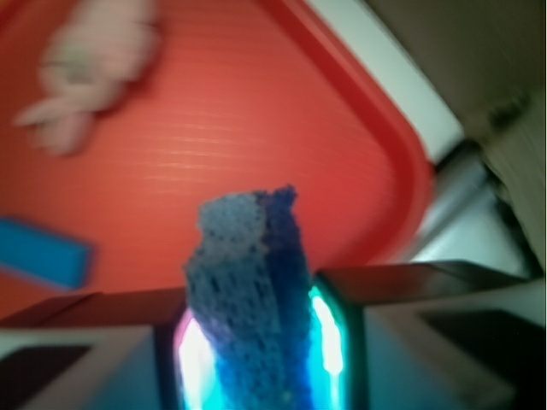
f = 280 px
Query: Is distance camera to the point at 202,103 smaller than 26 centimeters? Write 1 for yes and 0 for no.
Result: 1
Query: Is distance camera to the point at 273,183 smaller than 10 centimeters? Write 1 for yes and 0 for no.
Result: 0
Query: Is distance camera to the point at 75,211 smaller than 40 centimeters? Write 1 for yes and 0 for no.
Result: 1
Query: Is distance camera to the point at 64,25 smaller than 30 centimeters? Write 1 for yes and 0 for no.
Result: 1
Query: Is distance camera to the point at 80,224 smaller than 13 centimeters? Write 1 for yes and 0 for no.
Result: 0
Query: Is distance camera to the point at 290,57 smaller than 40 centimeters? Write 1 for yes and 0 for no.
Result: 1
